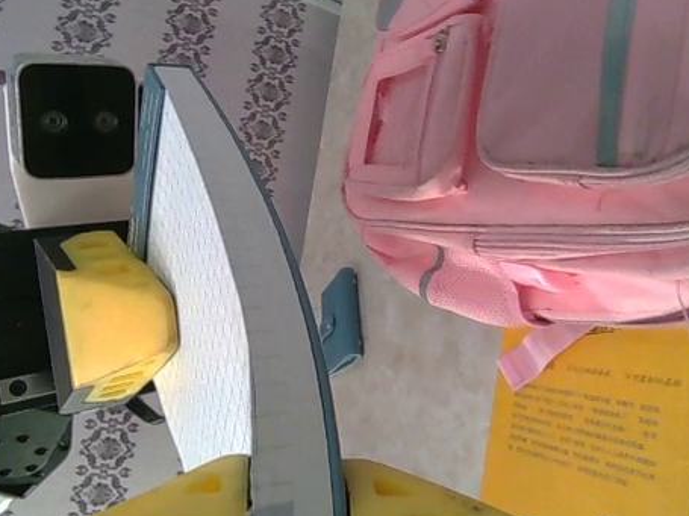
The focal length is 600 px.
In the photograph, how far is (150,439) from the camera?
78.3cm

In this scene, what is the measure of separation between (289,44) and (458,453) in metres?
0.670

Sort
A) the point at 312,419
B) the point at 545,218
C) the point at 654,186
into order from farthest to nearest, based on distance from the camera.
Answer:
the point at 545,218
the point at 654,186
the point at 312,419

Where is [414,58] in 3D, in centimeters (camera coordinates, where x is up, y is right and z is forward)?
(13.9, 4.8, 42.1)

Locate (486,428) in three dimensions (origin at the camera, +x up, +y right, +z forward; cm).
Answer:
(-13.0, 10.7, 46.0)

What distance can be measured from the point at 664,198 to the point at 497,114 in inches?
3.51

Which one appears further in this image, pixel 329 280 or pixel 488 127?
pixel 329 280

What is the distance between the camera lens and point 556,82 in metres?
0.287

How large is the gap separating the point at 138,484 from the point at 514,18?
72.1 cm

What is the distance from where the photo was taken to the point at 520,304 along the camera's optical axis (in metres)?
0.374

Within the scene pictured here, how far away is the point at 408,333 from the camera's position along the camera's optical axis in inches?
22.58

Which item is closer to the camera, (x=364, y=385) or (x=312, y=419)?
(x=312, y=419)

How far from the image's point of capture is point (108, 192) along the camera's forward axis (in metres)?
0.221

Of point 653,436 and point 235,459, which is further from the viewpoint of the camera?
point 653,436

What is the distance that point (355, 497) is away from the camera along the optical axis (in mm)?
77

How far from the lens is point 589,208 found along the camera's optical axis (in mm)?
296

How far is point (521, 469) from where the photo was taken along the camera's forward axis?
15.80 inches

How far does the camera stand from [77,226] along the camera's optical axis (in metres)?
0.210

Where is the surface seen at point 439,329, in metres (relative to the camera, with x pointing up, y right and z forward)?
(-0.063, 0.083, 0.533)

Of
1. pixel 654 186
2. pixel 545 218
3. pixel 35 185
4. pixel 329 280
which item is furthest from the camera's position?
pixel 329 280

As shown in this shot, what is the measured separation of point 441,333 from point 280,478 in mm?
464

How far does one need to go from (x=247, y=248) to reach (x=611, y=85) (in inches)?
8.53

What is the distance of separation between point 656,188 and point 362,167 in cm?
23.1
